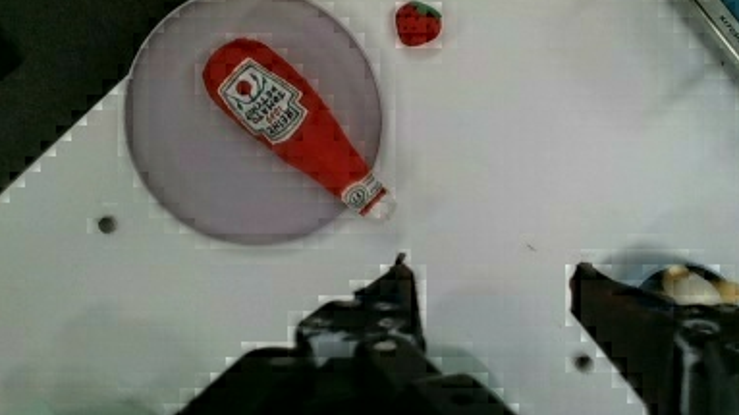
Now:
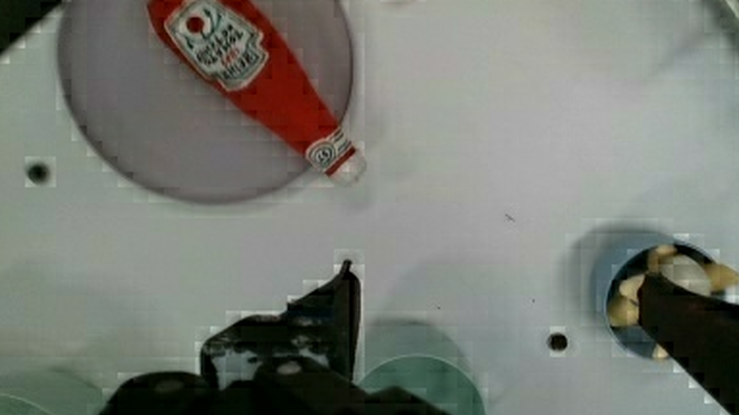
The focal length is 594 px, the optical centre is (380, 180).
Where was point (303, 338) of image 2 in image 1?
on the gripper
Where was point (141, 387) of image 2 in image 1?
on the gripper
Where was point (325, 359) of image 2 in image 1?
on the gripper
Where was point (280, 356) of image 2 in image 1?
on the gripper
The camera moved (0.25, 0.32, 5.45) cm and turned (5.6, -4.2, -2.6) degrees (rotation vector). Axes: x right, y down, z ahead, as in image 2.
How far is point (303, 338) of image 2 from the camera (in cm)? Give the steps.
Match in image 1: it moves with the camera, so can't triangulate
Estimated depth: about 11.6 cm
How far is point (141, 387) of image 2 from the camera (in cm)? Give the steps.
Match in image 1: it moves with the camera, so can't triangulate
Estimated depth: about 9.6 cm
